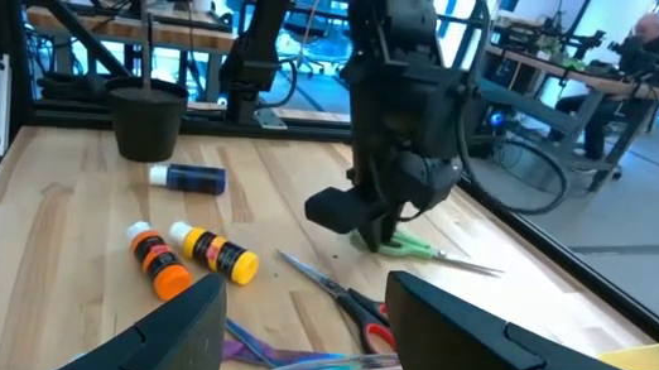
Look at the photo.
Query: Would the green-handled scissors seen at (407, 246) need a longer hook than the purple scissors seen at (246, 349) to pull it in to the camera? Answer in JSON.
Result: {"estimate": "yes"}
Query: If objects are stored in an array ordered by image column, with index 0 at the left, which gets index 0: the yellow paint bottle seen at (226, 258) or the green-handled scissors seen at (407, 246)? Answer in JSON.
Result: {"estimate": "the yellow paint bottle"}
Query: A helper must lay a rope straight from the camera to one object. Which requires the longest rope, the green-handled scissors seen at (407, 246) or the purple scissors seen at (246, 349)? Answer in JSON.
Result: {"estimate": "the green-handled scissors"}
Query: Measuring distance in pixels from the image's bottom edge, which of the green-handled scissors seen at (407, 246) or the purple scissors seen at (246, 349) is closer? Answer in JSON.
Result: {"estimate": "the purple scissors"}
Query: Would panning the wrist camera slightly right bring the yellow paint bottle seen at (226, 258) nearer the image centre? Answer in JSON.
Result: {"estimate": "no"}
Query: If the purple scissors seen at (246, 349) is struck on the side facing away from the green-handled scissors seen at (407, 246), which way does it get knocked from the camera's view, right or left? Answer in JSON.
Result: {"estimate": "right"}
